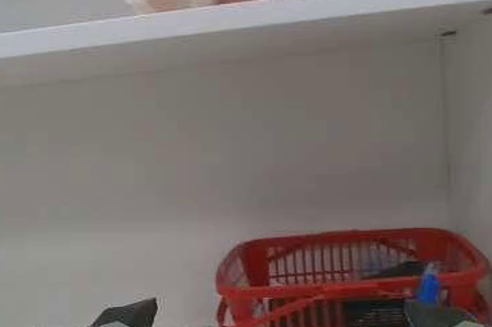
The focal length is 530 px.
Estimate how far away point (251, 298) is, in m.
0.459
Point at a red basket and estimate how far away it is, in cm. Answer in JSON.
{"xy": [287, 288], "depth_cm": 45.2}
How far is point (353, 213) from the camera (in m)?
0.620
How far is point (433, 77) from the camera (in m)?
0.584
